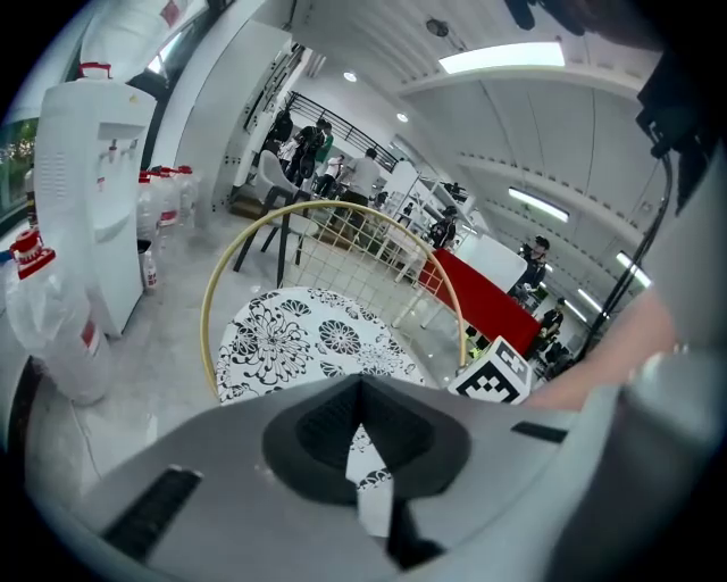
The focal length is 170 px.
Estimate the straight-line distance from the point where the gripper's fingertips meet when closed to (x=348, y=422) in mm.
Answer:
36

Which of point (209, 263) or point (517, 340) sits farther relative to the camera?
point (209, 263)

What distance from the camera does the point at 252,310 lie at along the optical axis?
0.28 m

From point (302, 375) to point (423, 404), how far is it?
0.27m

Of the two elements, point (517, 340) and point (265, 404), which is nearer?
point (265, 404)

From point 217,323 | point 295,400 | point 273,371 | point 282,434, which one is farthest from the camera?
point 217,323

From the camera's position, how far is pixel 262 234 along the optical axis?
170.5cm

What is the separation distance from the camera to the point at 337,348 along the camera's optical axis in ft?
1.24

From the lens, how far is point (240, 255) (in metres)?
0.98

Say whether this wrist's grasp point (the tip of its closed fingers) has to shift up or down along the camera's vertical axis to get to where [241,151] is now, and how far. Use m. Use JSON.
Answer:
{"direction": "up", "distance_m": 1.582}

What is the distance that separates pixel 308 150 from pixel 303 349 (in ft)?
12.38

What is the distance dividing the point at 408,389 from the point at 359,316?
37.0cm

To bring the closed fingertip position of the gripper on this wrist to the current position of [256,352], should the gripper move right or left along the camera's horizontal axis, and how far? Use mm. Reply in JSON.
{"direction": "left", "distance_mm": 175}

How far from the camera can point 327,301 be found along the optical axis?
420 millimetres

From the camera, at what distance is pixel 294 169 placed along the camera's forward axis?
9.401 ft

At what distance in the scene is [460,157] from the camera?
3.00 metres

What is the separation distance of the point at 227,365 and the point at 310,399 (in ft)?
0.67

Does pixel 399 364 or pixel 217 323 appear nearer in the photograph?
pixel 399 364

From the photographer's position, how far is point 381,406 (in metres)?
0.08

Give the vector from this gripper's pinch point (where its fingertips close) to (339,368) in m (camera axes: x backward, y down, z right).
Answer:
(-0.232, 0.108, -0.055)

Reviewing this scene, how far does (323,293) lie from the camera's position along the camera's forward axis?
0.41 metres

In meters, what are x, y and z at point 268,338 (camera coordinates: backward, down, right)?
(-0.278, 0.082, -0.164)

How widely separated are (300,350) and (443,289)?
1.09 meters

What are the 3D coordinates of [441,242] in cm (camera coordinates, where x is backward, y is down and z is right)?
(-273.4, -84.4, 135.8)

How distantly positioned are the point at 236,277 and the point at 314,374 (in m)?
1.06

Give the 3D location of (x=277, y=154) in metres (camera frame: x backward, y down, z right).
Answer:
(-2.402, -2.457, -1.492)

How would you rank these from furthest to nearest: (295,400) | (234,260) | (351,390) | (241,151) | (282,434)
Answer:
(241,151) > (234,260) > (351,390) > (295,400) > (282,434)
